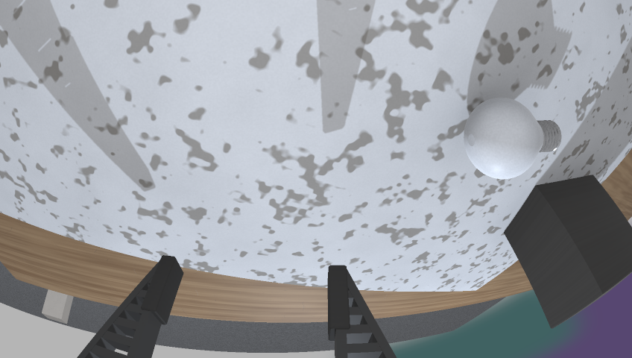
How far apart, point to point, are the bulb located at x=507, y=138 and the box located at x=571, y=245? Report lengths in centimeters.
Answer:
That's roughly 10.3 cm.
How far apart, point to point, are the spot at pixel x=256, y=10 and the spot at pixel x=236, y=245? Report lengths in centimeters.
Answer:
That's roughly 11.3 cm.
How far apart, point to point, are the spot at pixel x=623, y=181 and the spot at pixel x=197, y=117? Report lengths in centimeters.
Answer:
That's roughly 37.7 cm.
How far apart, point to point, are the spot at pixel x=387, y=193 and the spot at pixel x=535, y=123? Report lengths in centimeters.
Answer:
That's roughly 7.2 cm.
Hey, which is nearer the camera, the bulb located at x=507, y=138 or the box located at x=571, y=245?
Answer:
The bulb.
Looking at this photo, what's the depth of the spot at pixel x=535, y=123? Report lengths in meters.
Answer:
Close to 0.082 m.
